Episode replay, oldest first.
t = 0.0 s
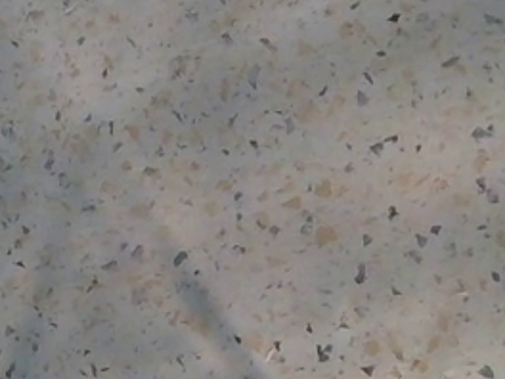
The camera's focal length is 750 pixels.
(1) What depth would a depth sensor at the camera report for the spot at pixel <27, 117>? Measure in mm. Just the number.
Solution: 163
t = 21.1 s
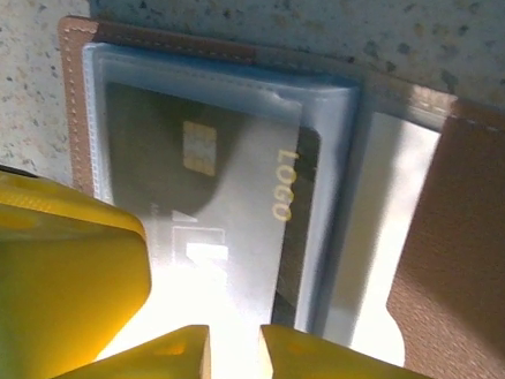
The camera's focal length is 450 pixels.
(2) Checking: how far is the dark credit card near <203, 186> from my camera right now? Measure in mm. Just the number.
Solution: 100
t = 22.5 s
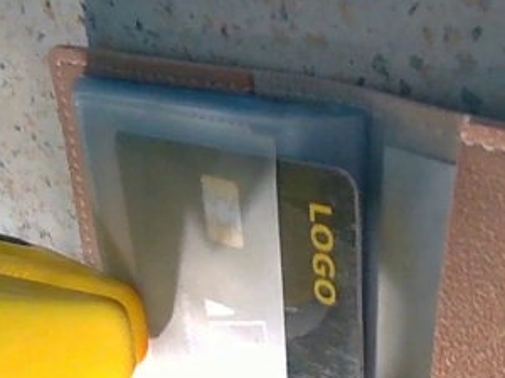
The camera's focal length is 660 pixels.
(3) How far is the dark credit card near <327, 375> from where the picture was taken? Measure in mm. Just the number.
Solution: 103
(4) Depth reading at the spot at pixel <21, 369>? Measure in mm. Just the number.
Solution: 104
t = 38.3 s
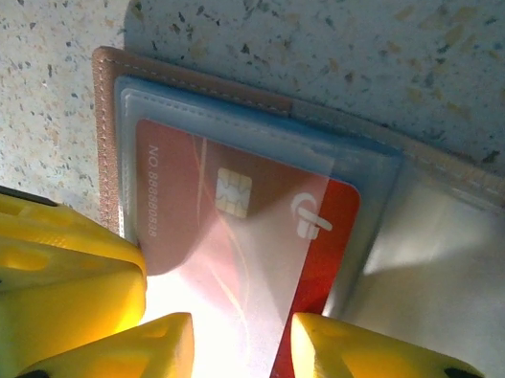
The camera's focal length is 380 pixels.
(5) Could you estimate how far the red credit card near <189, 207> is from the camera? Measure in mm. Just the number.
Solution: 93
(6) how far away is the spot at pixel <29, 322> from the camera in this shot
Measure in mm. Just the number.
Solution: 68
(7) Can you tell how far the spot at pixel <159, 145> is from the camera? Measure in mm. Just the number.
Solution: 90
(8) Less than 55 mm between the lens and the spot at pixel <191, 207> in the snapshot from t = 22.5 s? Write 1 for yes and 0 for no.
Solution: 0
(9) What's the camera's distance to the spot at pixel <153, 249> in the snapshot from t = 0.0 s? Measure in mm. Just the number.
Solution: 154
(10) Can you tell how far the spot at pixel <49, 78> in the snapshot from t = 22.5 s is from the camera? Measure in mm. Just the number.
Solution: 164
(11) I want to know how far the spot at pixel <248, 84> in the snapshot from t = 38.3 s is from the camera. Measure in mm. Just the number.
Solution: 87
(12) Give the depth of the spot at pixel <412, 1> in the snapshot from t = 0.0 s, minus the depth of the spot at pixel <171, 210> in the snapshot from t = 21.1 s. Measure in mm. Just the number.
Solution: 38
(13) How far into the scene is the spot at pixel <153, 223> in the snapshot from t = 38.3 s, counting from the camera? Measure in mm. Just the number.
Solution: 102
